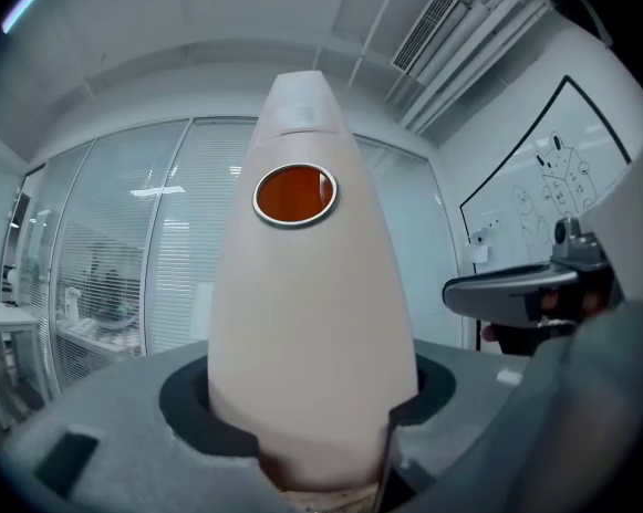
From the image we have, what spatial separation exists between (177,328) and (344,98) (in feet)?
7.399

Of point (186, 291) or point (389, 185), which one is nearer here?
point (186, 291)

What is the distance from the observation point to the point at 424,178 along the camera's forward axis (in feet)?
4.410

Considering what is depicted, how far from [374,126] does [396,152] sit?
0.320 metres

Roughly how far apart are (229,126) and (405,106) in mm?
2013

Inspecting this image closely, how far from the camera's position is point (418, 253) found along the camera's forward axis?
1.113m

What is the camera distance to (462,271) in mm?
1195

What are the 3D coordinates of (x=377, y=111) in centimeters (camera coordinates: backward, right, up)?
(-139.2, 61.6, 154.3)

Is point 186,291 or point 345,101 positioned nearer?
point 186,291

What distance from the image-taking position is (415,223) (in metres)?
1.167

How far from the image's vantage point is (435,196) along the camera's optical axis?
4.366 ft

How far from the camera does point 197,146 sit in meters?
0.812

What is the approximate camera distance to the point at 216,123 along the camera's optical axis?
892mm

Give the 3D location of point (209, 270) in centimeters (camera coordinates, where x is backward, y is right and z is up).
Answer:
(-71.9, -54.3, -7.0)

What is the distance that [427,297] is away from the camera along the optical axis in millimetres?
1057

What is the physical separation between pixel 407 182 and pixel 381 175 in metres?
0.273

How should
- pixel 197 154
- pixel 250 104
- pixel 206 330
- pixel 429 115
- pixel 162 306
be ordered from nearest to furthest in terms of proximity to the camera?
1. pixel 206 330
2. pixel 162 306
3. pixel 197 154
4. pixel 250 104
5. pixel 429 115

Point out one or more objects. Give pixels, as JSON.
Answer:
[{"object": "folder", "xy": [313, 326]}]
